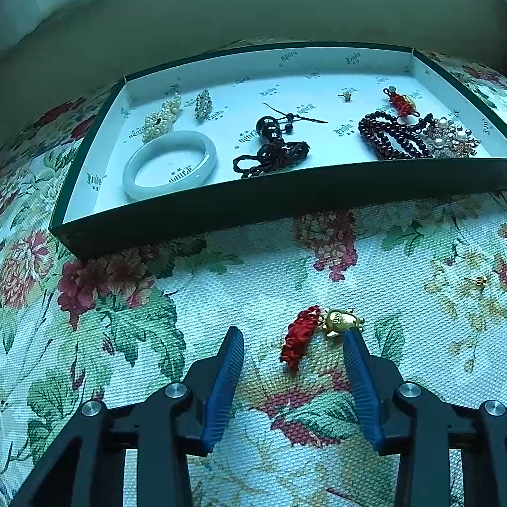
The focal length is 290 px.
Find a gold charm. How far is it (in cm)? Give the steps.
Pixel: (335, 321)
Edges: (318, 323), (363, 323)
Size in pixels = 363 − 318 = 45 px
Physical size ≈ 2.1 cm
Distance from the camera = focal length × physical size ÷ size in pixels = 290 × 2.1 ÷ 45 = 13.5 cm
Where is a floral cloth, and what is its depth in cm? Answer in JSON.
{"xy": [448, 275], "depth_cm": 14.6}
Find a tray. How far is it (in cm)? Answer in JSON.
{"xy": [300, 78], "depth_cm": 25.6}
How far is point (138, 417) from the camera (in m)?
0.063
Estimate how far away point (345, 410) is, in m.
0.113
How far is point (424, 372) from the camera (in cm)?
12.0
